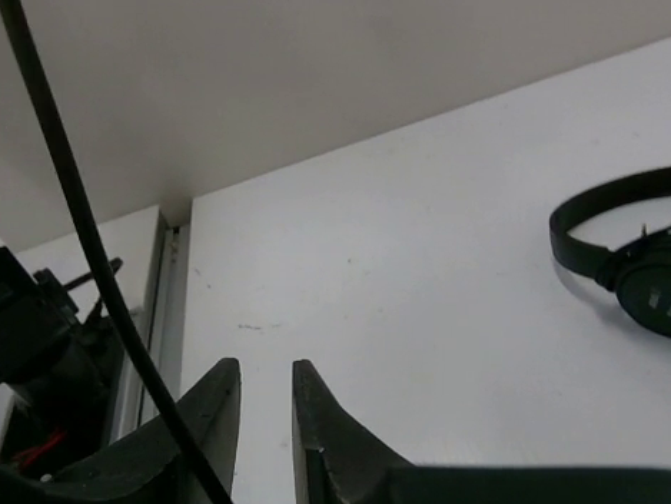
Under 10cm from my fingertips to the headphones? No
